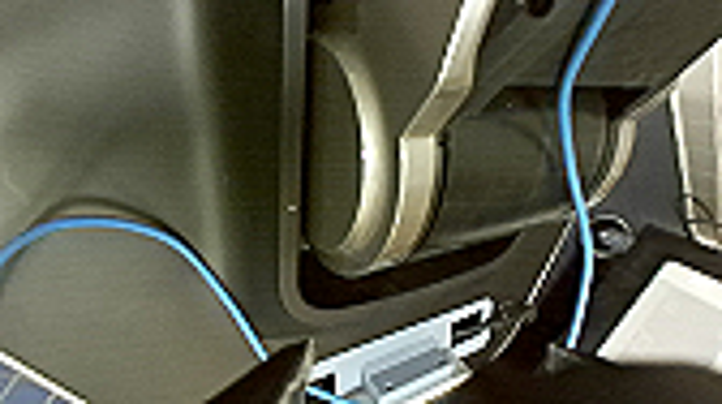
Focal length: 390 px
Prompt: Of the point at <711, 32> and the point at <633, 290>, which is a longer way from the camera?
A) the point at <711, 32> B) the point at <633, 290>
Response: B

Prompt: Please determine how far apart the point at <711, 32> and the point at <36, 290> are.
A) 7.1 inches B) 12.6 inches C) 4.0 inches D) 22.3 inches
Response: B

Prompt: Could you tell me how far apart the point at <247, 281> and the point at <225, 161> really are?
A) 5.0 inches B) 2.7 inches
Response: B

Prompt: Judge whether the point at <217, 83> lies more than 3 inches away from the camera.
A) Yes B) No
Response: A

